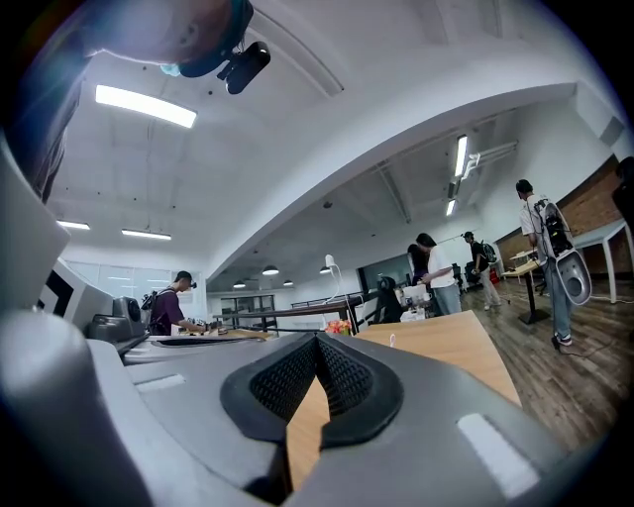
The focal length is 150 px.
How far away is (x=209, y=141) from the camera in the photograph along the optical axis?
1759 millimetres

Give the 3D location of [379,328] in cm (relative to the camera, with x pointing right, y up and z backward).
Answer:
(49.1, -58.4, -105.8)

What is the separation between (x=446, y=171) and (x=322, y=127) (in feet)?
11.969

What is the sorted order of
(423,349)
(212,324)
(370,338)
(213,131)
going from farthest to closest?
(212,324)
(213,131)
(370,338)
(423,349)

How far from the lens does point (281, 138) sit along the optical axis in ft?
6.592

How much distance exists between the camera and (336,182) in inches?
56.42

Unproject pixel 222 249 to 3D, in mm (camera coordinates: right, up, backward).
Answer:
(-2324, 124, -3309)

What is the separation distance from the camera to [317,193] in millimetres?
1559

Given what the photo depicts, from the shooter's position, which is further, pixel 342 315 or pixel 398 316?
pixel 398 316

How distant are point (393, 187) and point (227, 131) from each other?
12.302 ft

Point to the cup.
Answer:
(391, 341)

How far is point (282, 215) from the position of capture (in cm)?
185.4

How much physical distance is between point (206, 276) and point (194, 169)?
10.601ft

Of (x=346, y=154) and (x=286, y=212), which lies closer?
(x=346, y=154)

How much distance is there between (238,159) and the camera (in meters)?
2.246

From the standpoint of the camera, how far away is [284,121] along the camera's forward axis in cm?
177.1

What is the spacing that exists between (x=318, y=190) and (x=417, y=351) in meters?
1.549

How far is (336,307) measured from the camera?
47.27 inches
